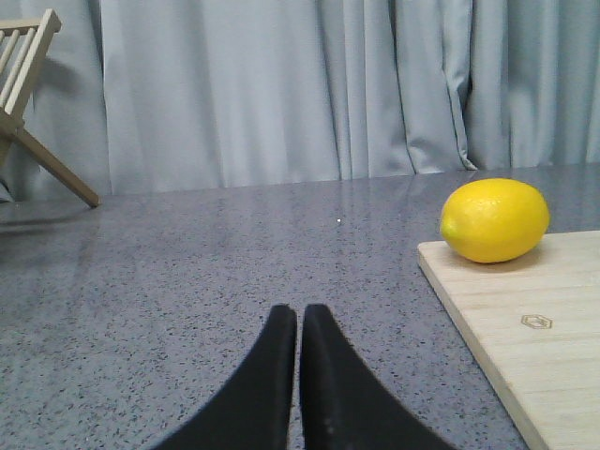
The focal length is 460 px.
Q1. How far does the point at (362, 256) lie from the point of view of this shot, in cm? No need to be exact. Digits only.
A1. 44

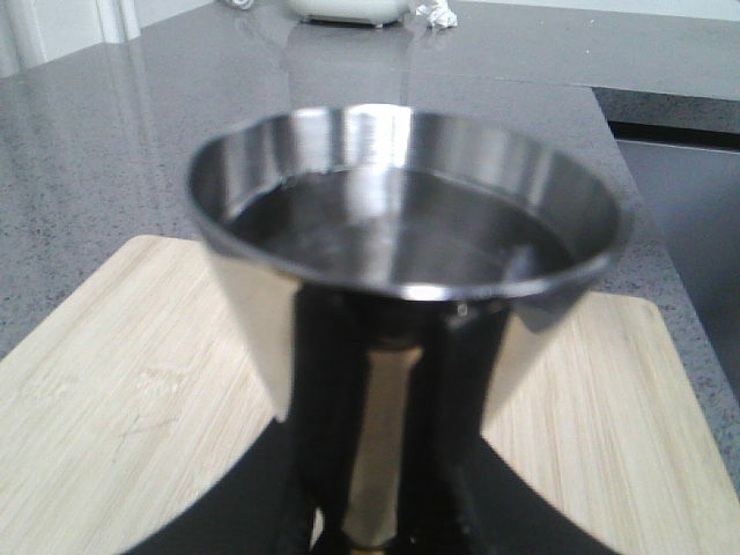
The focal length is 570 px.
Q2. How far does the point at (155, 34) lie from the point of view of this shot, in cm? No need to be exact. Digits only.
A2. 80

